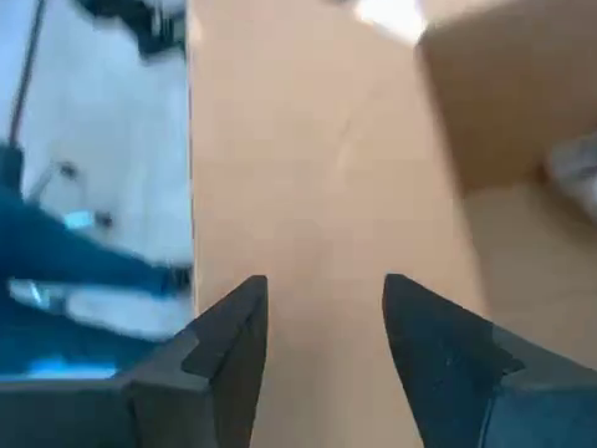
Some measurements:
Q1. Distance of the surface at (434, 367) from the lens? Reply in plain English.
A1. The camera is separated from the surface at (434, 367) by 7.7cm.

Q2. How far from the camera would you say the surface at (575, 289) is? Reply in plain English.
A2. Measured from the camera, the surface at (575, 289) is 38.8cm away.

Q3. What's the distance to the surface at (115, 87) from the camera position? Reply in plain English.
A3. The camera sees the surface at (115, 87) at a depth of 199.3cm.

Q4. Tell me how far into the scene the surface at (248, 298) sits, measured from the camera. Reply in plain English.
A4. From the look of it, the surface at (248, 298) is 8.6cm from the camera.

